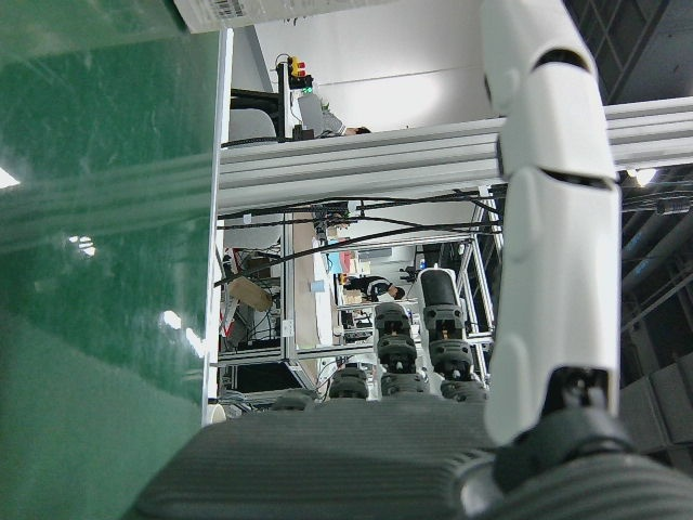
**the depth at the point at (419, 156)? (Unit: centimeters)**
I'd say 49.2cm.

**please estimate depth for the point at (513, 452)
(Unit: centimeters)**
I'd say 7.6cm.

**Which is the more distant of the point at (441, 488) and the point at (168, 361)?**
Looks like the point at (168, 361).

